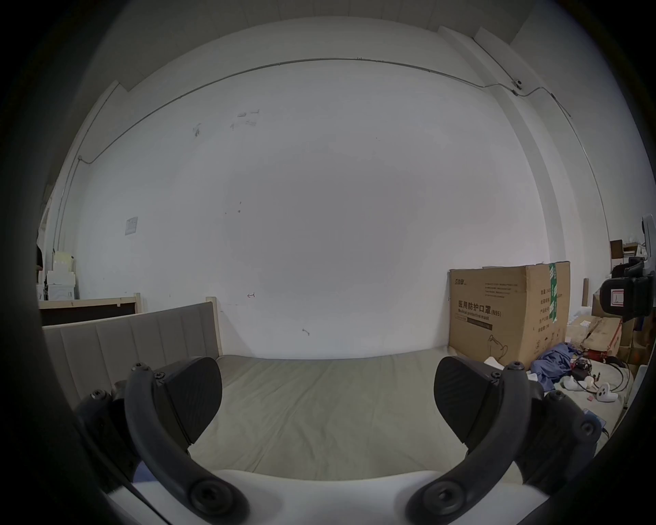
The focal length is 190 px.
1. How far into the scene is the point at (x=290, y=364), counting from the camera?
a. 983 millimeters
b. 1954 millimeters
a
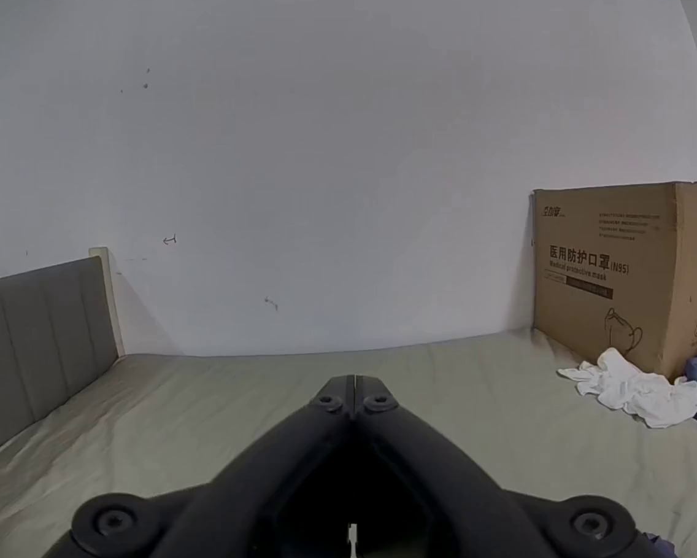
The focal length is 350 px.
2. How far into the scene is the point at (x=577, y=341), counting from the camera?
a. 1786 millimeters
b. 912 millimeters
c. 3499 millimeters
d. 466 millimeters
b
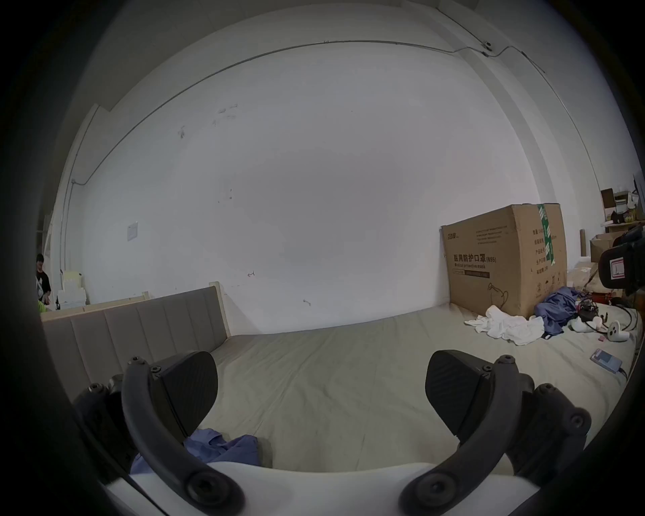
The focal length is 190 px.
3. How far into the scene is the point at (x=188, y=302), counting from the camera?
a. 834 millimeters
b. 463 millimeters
a
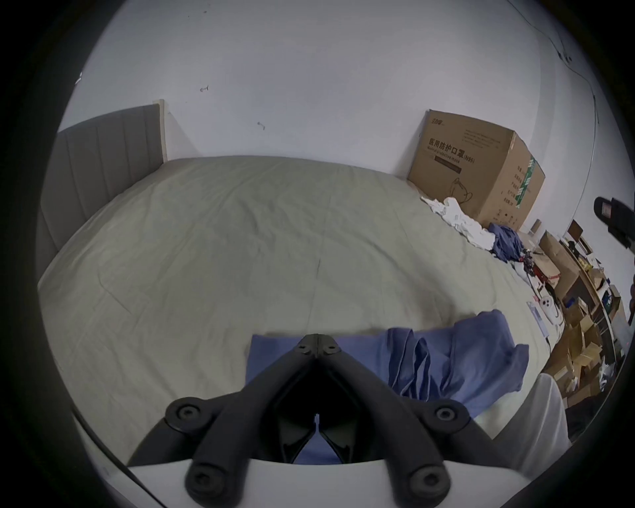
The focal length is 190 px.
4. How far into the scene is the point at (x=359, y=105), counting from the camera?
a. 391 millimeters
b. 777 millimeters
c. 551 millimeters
b
